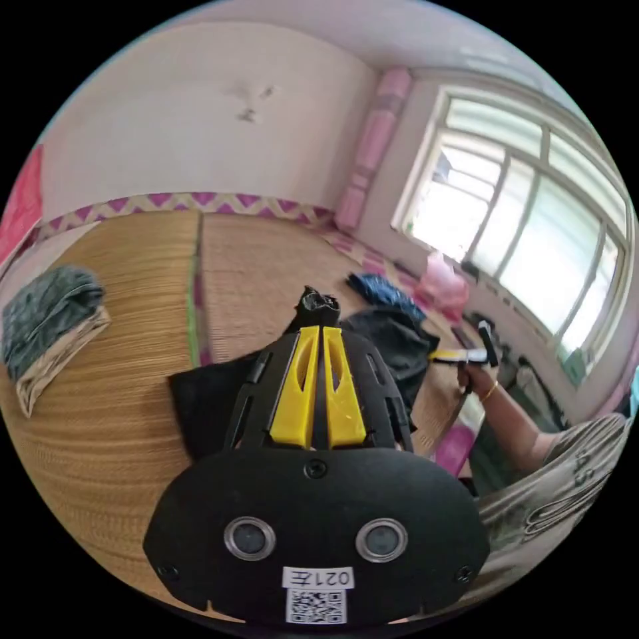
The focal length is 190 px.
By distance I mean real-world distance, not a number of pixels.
point-to-point distance pixel <466, 257>–pixel <217, 185>	2.69 m
point-to-point distance pixel <403, 186>–pixel <164, 246>	2.27 m
point-to-point distance pixel <272, 371>–pixel <438, 239>	2.34 m
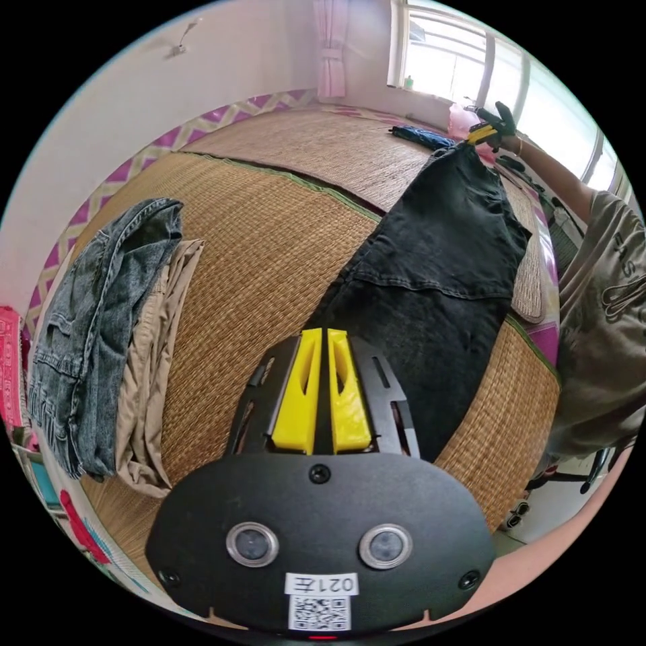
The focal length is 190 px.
point-to-point distance pixel <450, 227>–pixel <191, 342>	0.55 m
point-to-point distance pixel <239, 306>–pixel <324, 256>	0.16 m
point-to-point distance pixel <297, 186>–pixel <476, 330>	0.48 m
